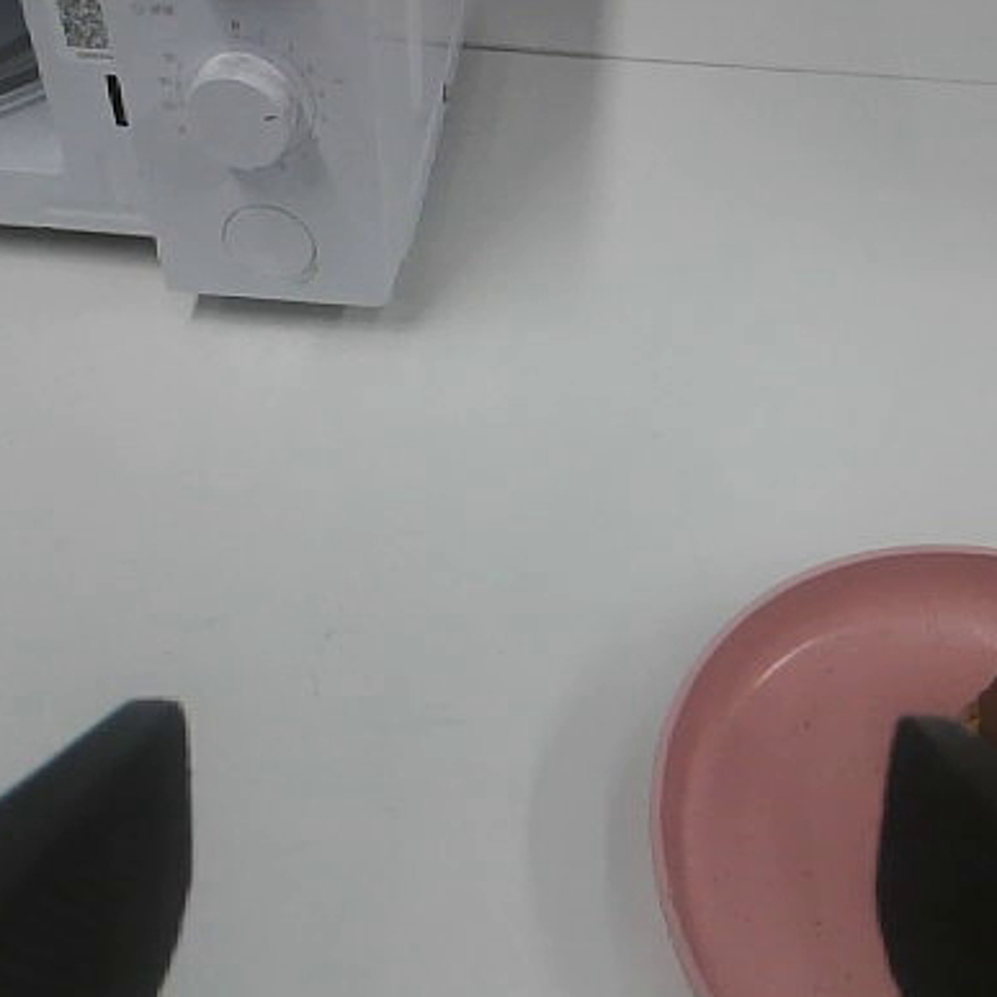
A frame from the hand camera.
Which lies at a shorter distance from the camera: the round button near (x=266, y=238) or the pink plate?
the pink plate

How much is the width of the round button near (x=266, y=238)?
3.6 cm

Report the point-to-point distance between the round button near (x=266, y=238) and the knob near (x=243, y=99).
7.1 cm

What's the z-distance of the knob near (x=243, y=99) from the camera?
44.1 cm

